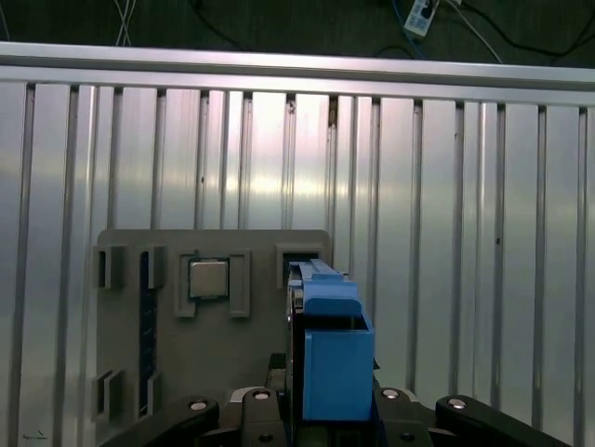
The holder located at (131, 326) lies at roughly 324mm from the camera.
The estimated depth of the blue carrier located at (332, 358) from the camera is 111mm.
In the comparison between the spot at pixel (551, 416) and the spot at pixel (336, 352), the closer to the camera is the spot at pixel (336, 352).
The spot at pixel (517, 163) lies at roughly 347mm from the camera.
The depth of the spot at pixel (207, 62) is 340mm.
